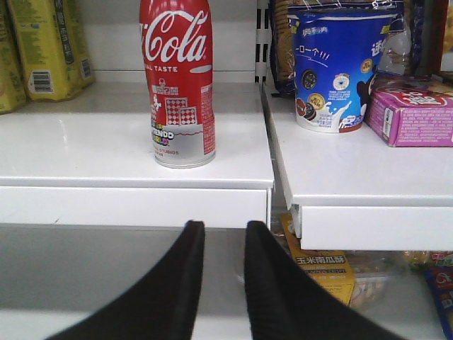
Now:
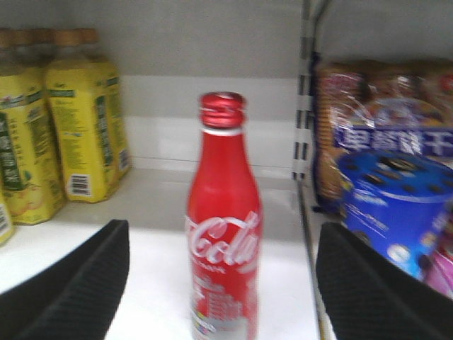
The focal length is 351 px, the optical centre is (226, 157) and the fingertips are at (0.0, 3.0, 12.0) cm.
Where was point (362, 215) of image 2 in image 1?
[308, 51]
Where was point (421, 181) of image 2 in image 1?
[359, 9]
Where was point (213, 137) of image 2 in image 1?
out of view
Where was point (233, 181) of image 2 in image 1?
out of view
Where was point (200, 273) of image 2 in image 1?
[155, 79]
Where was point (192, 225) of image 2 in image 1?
[144, 28]
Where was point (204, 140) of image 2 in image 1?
out of view
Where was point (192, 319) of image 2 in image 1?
[153, 140]
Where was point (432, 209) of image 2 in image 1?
[370, 28]
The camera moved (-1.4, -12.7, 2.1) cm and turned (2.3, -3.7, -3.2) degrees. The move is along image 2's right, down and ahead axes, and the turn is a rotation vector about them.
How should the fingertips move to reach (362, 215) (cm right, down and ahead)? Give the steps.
Same point in image 1: (308, 51)
Lens distortion: small
Without the rotation = (308, 51) rotated by (-2.3, 3.7, 3.2) degrees = (337, 70)
Parallax in y = 70 - 215 = -145 px
Pixels from centre = 70 - 157 = -87 px
Depth = (focal length * move down - pixels from centre * move ahead) / parallax = (351 * (-12.7) - (-87) * 2.1) / (-145) = (-4457.7 - (-182.7)) / (-145) = -4275 / (-145) = 29.5 cm
Right of the camera = (x - centre x) * depth / focal length = (362 - 226) * 29.5 / 351 = 11.4 cm
Down from the camera = (y - centre y) * depth / focal length = (215 - 157) * 29.5 / 351 = 4.9 cm
From the fingertips = (right, down, depth) - fingertips = (11.4, 4.9, 29.5) - (0.0, 3.0, 12.0) = (11.4, 1.9, 17.5) cm
Between the fingers? no
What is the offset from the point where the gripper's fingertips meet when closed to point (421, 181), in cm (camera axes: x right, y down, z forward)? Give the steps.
Same point in image 1: (359, 9)
Lens distortion: small
Without the rotation = (359, 9) rotated by (-2.3, 3.7, 3.2) degrees = (391, 30)
Parallax in y = 30 - 181 = -151 px
Pixels from centre = 30 - 157 = -127 px
Depth = (focal length * move down - pixels from centre * move ahead) / parallax = (351 * (-12.7) - (-127) * 2.1) / (-151) = (-4457.7 - (-266.7)) / (-151) = -4191 / (-151) = 27.8 cm
Right of the camera ≈ 15.3 cm
Down from the camera ≈ 1.9 cm
From the fingertips = (right, down, depth) - fingertips = (15.3, 1.9, 27.8) - (0.0, 3.0, 12.0) = (15.3, -1.1, 15.8) cm
Between the fingers? no
